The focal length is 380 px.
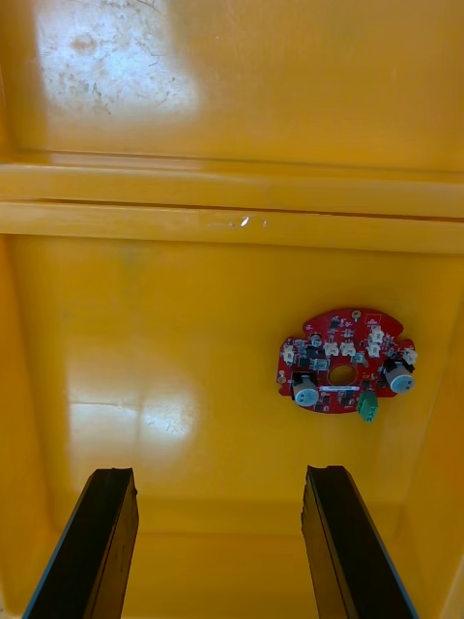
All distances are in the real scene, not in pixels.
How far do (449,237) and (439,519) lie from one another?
22.6 centimetres

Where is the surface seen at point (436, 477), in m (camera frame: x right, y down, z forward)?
(0.161, 0.133, 0.283)

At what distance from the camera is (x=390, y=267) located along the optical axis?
244 mm

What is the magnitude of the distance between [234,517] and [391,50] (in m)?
0.35

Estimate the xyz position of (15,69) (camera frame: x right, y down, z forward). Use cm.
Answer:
(-11.4, -12.7, 20.7)

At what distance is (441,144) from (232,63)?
130 mm

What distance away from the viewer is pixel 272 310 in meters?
0.26

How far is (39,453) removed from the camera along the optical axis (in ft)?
0.97

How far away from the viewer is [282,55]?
20.5 centimetres

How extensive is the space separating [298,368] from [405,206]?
5.17 inches

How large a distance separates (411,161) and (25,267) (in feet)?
0.82

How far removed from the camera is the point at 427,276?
0.25 meters

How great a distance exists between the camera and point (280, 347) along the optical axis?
257 millimetres

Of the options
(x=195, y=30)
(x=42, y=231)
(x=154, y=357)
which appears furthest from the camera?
(x=154, y=357)

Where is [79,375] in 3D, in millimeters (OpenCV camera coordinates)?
(-104, 55, 274)

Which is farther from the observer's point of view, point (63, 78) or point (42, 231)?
point (63, 78)

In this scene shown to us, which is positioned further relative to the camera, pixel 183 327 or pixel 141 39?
pixel 183 327

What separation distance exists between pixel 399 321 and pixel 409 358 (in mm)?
25

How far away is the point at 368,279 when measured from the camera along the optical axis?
247 mm

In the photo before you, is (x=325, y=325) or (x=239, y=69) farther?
(x=325, y=325)

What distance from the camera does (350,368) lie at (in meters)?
0.27

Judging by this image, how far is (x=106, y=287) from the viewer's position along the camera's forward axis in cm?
25.0

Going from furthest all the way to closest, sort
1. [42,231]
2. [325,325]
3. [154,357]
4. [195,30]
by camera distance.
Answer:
1. [154,357]
2. [325,325]
3. [195,30]
4. [42,231]
